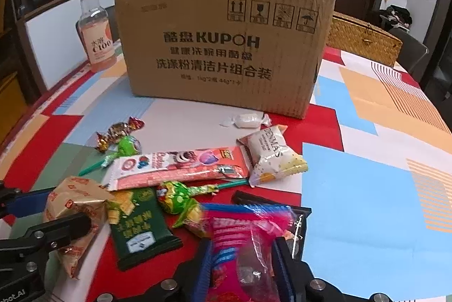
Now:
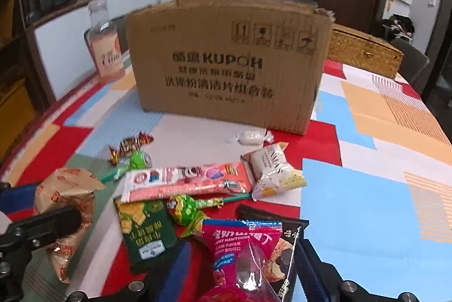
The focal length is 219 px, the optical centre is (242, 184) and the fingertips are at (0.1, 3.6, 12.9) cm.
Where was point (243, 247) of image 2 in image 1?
[245, 238]
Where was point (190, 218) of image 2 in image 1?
[182, 207]
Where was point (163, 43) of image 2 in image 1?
[154, 22]
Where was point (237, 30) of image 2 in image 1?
[233, 7]
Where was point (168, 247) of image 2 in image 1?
[158, 239]
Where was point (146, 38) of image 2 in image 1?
[137, 18]
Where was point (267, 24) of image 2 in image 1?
[265, 0]
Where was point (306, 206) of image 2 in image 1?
[306, 193]
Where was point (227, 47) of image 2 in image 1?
[221, 25]
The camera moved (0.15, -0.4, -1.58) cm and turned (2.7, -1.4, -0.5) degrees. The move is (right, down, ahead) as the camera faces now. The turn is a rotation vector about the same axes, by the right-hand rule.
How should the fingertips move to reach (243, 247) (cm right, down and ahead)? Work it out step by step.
Match in image 1: (245, 238)
Lens distortion: small
Without the rotation = (245, 238) rotated by (-2.7, 1.4, 0.5) degrees = (250, 249)
Shift in x = 250 - 243 = 7 px, too small to triangulate
Depth by eye: about 12.7 cm
Right of the camera = (x - centre x) * depth / focal length = (243 - 242) * 12.7 / 219 = 0.1 cm
Down from the camera = (y - centre y) * depth / focal length = (247 - 184) * 12.7 / 219 = 3.7 cm
Offset = (right, down, depth) - fingertips = (0.1, 3.7, 12.7) - (0.1, 3.6, 12.9) = (0.0, 0.1, -0.2) cm
Between the fingers? yes
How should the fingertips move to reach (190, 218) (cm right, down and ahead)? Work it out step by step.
Match in image 1: (182, 207)
Lens distortion: small
Without the rotation = (182, 207) rotated by (-2.7, 1.4, 0.5) degrees = (187, 217)
Shift in x = 187 - 190 = -3 px, too small to triangulate
Depth by eye: about 17.7 cm
Right of the camera = (x - centre x) * depth / focal length = (190 - 242) * 17.7 / 219 = -4.2 cm
Down from the camera = (y - centre y) * depth / focal length = (218 - 184) * 17.7 / 219 = 2.7 cm
Offset = (right, down, depth) - fingertips = (-4.2, 2.7, 17.7) - (0.1, 3.6, 12.9) = (-4.3, -0.9, 4.8) cm
Between the fingers? no
